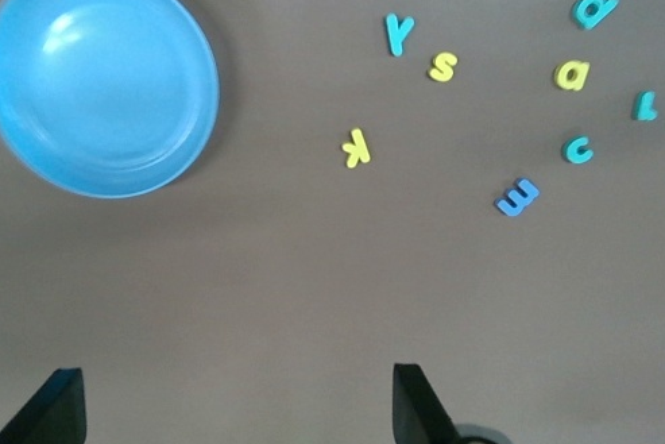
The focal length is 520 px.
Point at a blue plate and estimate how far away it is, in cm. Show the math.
Position in the image: (100, 81)
Edges: (21, 158), (177, 1)
Size in pixels = sqrt((177 - 21)**2 + (158 - 1)**2) = 221 px
Real size ~ 19.6 cm
Distance from the camera = focal length * real size / size in pixels = 520 * 19.6 / 221 = 46.1 cm
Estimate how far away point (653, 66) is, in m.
0.460
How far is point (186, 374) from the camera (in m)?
0.568
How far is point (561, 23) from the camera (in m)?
0.448
